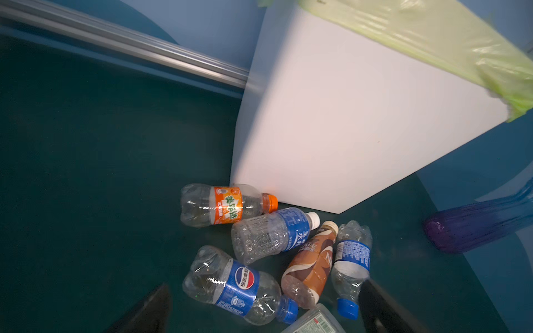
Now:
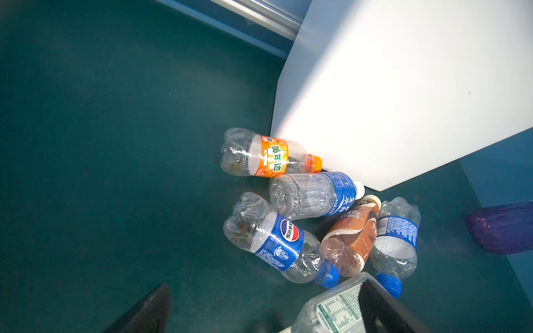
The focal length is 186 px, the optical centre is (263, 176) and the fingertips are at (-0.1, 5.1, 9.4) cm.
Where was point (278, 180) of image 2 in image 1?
[235, 227]
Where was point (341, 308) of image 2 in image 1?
out of view
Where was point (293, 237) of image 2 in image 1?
[247, 285]
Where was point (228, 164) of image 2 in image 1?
[187, 220]
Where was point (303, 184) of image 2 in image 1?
[257, 229]
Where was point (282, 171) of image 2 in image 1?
[238, 218]
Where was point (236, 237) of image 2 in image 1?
[195, 293]
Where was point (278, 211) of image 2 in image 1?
[237, 256]
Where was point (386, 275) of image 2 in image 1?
[344, 300]
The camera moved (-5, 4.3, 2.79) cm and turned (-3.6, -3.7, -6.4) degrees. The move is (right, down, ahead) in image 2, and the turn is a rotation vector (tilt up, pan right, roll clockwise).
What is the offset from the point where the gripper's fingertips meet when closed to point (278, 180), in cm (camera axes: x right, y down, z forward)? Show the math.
In image 1: (235, 227)
Lens distortion: small
Without the rotation = (235, 227) rotated by (3.6, 3.7, 6.4) degrees = (243, 212)
Shift in x = 243 - 278 = -35 px
Pixels from centre = 243 - 263 = -20 px
Depth = (focal length * move right - pixels from centre * move ahead) / shift = (186 * (-5) - (-20) * 2.79) / (-35) = (-930 - (-55.8)) / (-35) = -874.2 / (-35) = 25.0 cm
Right of the camera = (x - centre x) * depth / focal length = (278 - 263) * 25.0 / 186 = 2.0 cm
Down from the camera = (y - centre y) * depth / focal length = (180 - 176) * 25.0 / 186 = 0.5 cm
From the fingertips = (right, down, depth) - fingertips = (2.0, 0.5, 25.0) - (-0.1, 5.1, 9.4) = (2.1, -4.6, 15.6) cm
Would the fingertips close on that exact spot? no
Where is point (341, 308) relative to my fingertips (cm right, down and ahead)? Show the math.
In image 1: out of view, so can't triangulate
Depth by eye ≈ 19.7 cm
Right of the camera ≈ 8.2 cm
Down from the camera ≈ 13.0 cm
From the fingertips = (right, down, depth) - fingertips = (8.2, 13.0, 19.7) - (-0.1, 5.1, 9.4) = (8.3, 7.9, 10.3) cm
Would the fingertips close on that exact spot? no
